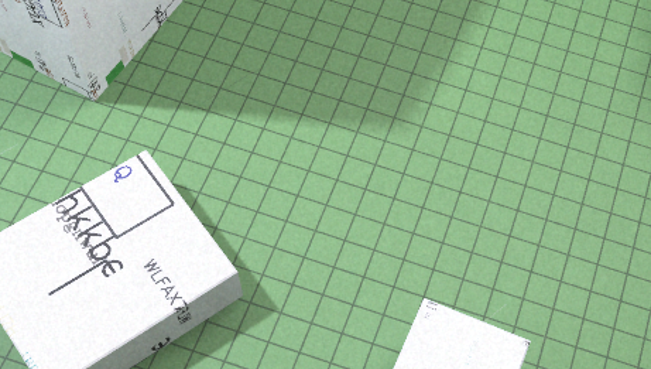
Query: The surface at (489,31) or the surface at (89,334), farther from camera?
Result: the surface at (489,31)
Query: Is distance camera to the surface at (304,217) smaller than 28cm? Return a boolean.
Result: false
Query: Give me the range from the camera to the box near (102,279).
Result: roughly 40.0cm
